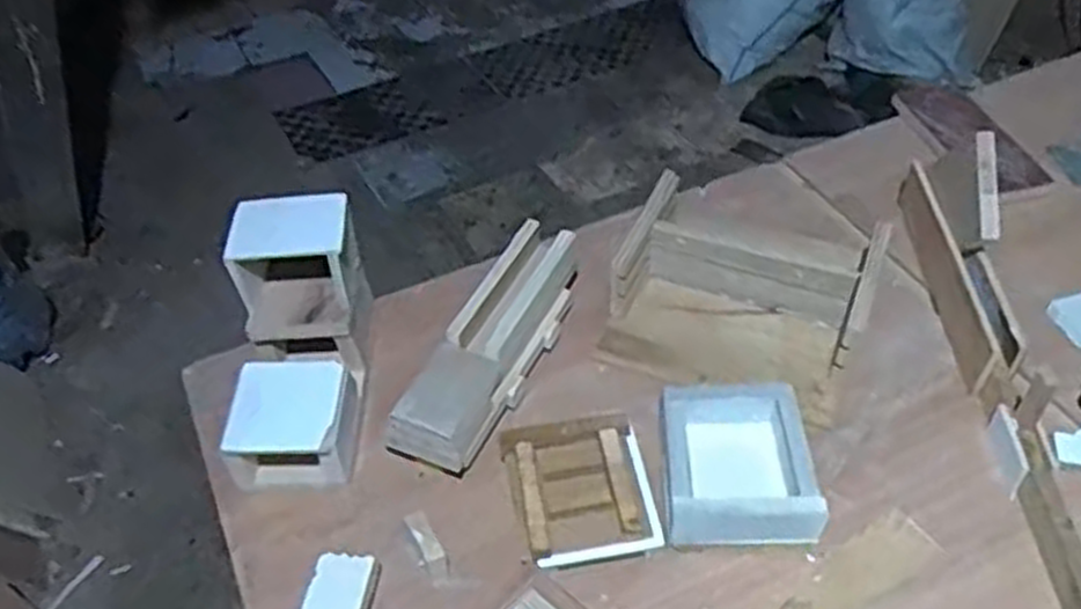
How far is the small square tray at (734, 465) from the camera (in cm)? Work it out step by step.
Edge pixels: (666, 498), (825, 498)
Physical span ≈ 14.6 cm
Span in pixels = 825 - 666 = 159 px
Focal length ≈ 920 px
Depth = focal length · physical span / span in pixels = 920 · 14.6 / 159 = 84.5 cm
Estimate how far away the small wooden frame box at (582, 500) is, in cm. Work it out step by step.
Edge pixels: (562, 421), (598, 562)
Physical span ≈ 13.3 cm
Span in pixels = √((598 - 562)² + (562 - 421)²) = 146 px
Depth = focal length · physical span / span in pixels = 920 · 13.3 / 146 = 83.8 cm
